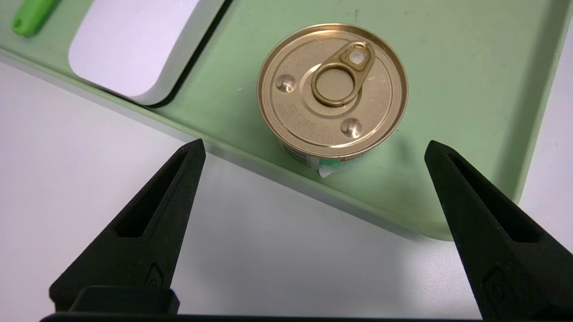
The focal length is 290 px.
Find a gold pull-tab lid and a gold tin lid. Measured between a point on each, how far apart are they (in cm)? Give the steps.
Gold pull-tab lid: pixel (352, 58), depth ≈ 12.3 cm
Gold tin lid: pixel (333, 86), depth ≈ 12.2 cm
Offset in the image plane ≈ 1.5 cm
Depth offset = 12.3 - 12.2 = 0.1 cm
Straight-line distance = sqrt(offset in the image plane^2 + depth offset^2) = sqrt(1.5^2 + 0.1^2) = 1.5 cm
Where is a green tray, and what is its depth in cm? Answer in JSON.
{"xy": [476, 47], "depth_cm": 16.6}
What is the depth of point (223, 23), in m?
0.18
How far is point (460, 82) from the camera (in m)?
0.16
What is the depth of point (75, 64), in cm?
15.7
